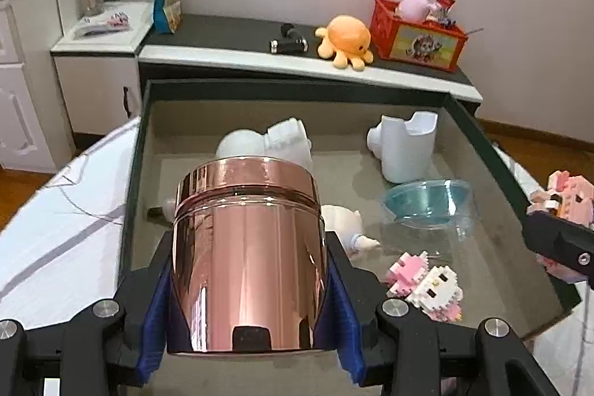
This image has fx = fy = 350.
Query: Test: the rose-gold canister width greater than 6.6 centimetres? Reply YES or NO.
Result: NO
Query: Which object lies further away from the lens, the rose-gold canister or the teal bowl?
Result: the teal bowl
